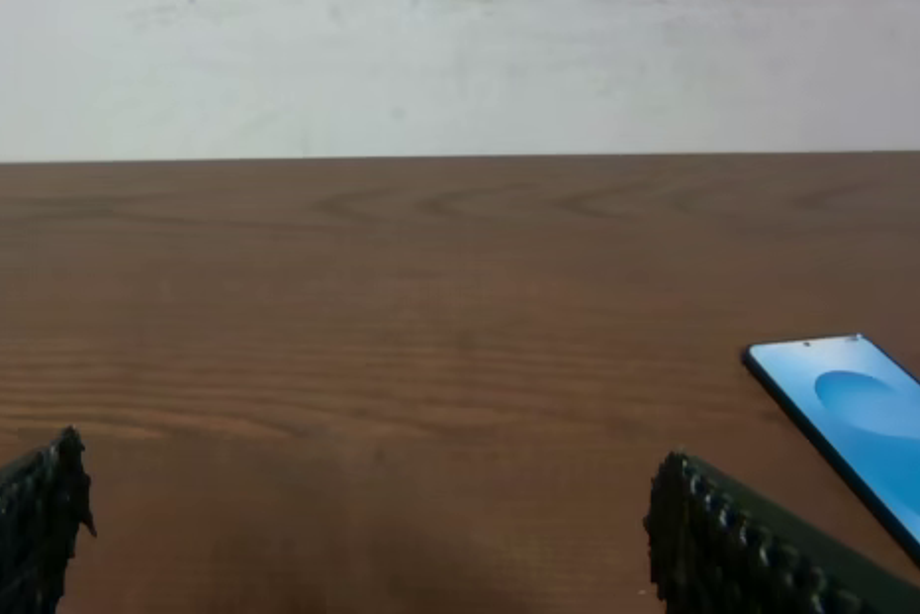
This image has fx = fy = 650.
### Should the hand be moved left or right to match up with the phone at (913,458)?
right

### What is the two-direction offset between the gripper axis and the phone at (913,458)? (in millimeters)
right 252 and down 141

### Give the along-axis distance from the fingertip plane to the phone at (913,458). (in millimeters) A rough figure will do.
154

